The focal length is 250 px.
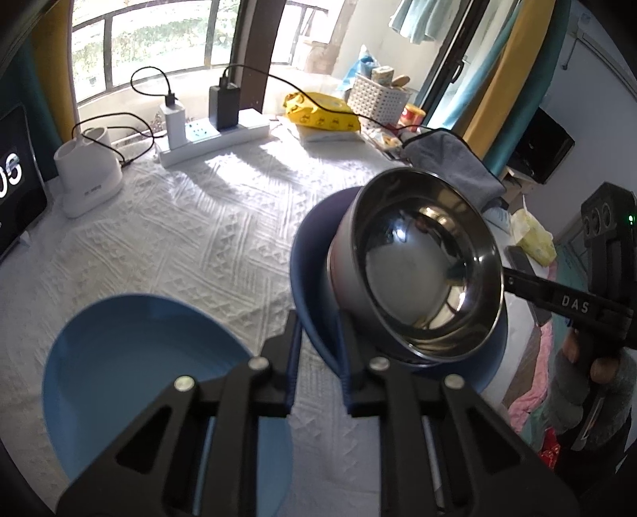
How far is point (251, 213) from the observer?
0.875 ft

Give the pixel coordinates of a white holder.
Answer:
(88, 175)

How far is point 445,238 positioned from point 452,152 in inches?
14.63

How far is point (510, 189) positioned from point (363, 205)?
1.50 m

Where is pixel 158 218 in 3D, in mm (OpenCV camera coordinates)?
(-178, -42, 230)

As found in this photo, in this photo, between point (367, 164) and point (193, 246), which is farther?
point (367, 164)

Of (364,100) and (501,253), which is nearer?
(501,253)

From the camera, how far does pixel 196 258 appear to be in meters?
0.22

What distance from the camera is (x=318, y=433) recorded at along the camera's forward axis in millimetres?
156

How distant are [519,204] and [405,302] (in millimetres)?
1759

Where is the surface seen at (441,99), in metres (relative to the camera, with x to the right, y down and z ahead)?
(0.571, -0.720, 0.837)

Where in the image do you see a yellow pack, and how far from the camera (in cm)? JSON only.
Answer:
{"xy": [319, 113], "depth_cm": 34.8}

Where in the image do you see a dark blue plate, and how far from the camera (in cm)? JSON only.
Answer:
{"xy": [315, 255], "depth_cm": 15.0}

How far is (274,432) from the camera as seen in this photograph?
0.432 feet

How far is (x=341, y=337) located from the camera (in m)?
0.10

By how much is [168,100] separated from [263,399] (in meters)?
0.35

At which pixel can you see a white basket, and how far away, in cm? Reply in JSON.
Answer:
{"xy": [378, 100], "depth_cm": 39.4}

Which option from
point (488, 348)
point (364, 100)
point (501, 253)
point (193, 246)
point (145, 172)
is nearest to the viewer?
point (488, 348)

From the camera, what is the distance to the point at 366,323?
0.11 meters

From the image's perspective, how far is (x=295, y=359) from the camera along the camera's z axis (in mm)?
86

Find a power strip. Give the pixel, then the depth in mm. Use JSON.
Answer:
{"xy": [207, 139], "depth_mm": 296}

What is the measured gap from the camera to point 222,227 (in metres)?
0.25

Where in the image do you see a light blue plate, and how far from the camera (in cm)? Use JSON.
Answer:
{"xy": [131, 378], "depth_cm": 13.2}
